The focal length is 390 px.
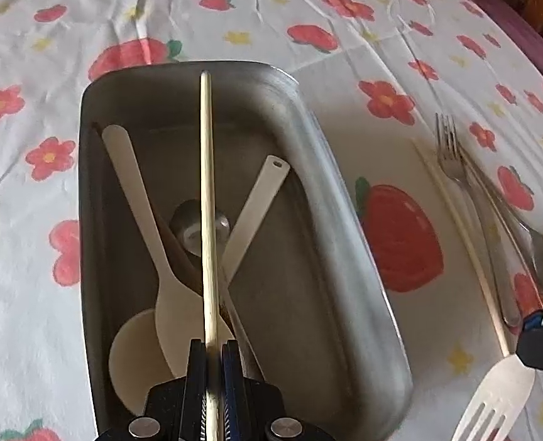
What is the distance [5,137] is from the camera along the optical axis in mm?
218

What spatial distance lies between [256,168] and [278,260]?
0.208ft

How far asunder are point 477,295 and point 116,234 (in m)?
0.24

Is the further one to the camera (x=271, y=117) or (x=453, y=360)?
(x=271, y=117)

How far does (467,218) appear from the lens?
0.27 metres

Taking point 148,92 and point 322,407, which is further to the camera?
point 148,92

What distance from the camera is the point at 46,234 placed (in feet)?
0.62

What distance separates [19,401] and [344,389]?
6.53 inches

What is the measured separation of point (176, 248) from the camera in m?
0.18

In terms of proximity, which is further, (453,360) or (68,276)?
(453,360)

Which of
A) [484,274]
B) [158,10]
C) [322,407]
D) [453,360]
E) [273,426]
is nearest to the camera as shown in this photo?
[273,426]

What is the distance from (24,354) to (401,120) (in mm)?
319

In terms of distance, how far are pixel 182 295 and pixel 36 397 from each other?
0.09 metres

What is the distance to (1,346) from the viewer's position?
15.3cm

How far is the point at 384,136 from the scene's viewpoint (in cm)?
29.3

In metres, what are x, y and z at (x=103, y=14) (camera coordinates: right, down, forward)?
(-0.154, -0.206, 0.312)

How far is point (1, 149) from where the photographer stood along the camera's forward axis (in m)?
0.21

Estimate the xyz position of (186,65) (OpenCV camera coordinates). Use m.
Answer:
(-0.046, -0.091, 0.208)

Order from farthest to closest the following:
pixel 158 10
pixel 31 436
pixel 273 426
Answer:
pixel 158 10
pixel 31 436
pixel 273 426

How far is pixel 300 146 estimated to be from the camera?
223 millimetres

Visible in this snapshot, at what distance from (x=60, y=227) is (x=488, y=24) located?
0.72m

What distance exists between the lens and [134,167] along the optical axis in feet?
0.61

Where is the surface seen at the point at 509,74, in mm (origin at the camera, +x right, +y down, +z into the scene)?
(347, -213, 451)
